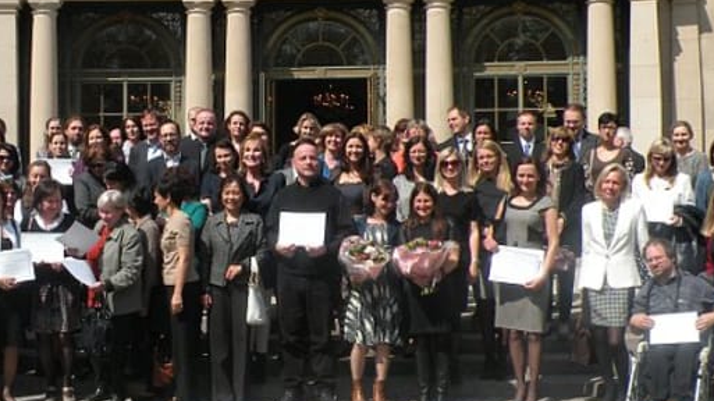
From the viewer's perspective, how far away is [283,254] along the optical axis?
28.3ft

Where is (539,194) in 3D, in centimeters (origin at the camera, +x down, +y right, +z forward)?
(-5, 151, 925)

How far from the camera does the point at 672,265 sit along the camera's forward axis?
321 inches

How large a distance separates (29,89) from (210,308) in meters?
13.2

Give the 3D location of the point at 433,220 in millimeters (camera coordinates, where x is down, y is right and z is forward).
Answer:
(163, 603, 8742)

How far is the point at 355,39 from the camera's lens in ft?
71.4

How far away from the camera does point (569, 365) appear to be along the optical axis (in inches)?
388

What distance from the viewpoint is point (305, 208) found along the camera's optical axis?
871cm

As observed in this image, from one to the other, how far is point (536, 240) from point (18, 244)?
14.0 ft

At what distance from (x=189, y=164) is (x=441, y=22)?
12.1 m

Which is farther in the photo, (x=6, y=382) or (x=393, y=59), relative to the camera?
(x=393, y=59)

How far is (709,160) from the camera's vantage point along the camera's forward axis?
12.2 metres

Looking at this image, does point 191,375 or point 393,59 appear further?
point 393,59

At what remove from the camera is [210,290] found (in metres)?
8.80

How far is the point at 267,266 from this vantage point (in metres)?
8.87

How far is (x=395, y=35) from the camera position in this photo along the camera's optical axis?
20.5 metres

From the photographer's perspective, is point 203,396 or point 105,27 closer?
point 203,396

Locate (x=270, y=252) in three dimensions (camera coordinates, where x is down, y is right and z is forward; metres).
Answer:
(0.43, -0.71, 8.89)

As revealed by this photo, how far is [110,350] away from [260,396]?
1417 mm

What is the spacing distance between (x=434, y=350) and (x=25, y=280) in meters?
3.37

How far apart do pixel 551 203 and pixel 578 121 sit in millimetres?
2710
